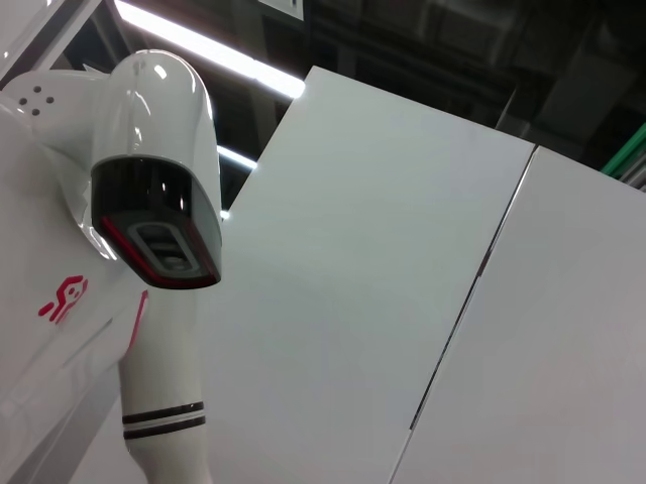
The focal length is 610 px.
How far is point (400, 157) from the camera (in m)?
0.984
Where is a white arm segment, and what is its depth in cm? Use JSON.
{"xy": [163, 405], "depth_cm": 51.3}
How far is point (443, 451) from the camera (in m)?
0.842
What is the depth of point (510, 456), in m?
0.838
